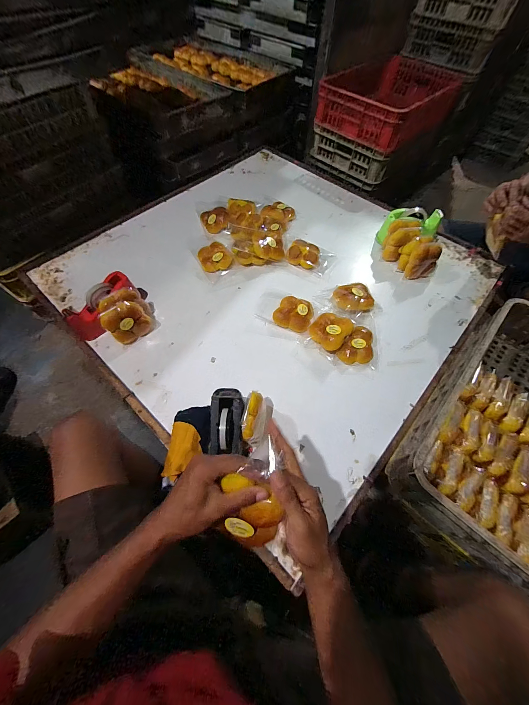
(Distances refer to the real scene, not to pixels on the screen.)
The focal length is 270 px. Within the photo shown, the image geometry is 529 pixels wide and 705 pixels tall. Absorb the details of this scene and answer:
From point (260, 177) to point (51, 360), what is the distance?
113.3cm

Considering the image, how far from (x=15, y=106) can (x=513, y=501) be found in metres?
1.505

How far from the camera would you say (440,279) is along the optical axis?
2.976 feet

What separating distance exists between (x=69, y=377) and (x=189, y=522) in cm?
93.3

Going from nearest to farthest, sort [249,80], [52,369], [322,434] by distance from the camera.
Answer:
[322,434], [52,369], [249,80]

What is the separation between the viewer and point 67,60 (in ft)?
2.434

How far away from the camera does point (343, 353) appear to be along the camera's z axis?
0.732 metres

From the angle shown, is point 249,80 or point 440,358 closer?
point 440,358

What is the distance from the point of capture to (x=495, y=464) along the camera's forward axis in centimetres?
53.0

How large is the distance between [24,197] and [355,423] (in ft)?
4.029

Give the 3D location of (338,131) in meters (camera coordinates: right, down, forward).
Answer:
(0.329, -0.985, 1.187)

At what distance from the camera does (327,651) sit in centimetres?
30.8

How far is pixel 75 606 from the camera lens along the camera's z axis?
293mm

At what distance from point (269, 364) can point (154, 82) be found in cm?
139.4

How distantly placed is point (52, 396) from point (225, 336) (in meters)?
0.687

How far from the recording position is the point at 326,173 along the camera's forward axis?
4.409 feet

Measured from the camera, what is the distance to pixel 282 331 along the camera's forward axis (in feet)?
2.552

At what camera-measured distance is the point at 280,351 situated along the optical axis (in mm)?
753

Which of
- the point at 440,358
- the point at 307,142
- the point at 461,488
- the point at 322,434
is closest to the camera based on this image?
the point at 461,488

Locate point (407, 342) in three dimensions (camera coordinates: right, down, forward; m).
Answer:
(0.421, -0.030, 0.783)

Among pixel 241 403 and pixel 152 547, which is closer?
pixel 152 547

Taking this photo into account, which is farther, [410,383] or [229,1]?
[229,1]

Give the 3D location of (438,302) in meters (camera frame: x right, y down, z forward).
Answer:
(0.560, -0.160, 0.856)
